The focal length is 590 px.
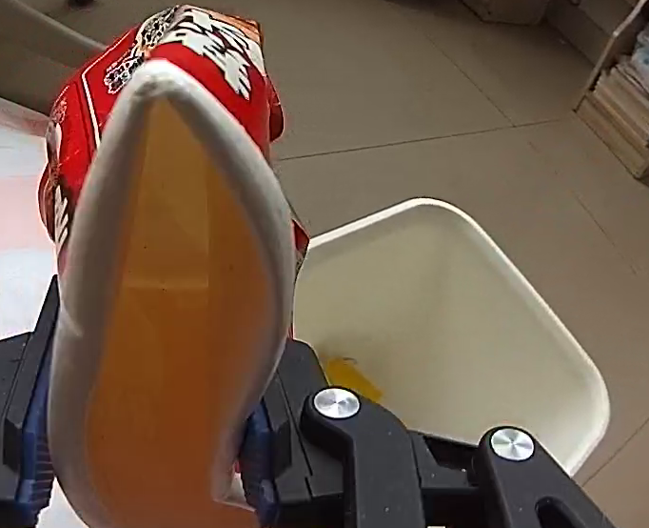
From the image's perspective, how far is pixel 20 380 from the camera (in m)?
0.080

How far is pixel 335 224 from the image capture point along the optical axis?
786 millimetres

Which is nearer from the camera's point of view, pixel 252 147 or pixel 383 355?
pixel 252 147

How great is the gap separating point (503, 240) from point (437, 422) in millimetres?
456

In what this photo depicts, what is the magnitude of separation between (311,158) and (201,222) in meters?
0.794

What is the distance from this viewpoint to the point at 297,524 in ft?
0.247

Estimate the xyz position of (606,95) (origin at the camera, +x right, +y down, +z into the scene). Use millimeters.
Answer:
(679, -337, 1217)

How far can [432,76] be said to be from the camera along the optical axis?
114.9cm

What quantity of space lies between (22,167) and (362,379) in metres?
0.327

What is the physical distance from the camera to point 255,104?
8.3 centimetres

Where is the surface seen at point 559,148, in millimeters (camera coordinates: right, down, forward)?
(503, -211, 1149)

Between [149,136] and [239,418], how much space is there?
4.5cm

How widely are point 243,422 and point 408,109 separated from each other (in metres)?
1.004

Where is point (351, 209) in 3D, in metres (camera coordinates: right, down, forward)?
(0.038, -0.074, 0.816)

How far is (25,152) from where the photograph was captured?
32.9cm

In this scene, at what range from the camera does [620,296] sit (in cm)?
91.7

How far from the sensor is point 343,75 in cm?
102.4

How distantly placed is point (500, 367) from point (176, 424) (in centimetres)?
40.1

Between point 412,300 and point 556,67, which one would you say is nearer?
point 412,300

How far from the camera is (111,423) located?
0.262ft

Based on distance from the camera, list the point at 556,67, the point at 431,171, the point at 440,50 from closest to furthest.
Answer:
the point at 431,171 < the point at 440,50 < the point at 556,67

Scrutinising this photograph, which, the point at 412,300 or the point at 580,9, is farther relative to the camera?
the point at 580,9

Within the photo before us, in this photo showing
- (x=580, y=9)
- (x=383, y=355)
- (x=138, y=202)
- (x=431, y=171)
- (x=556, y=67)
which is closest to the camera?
(x=138, y=202)
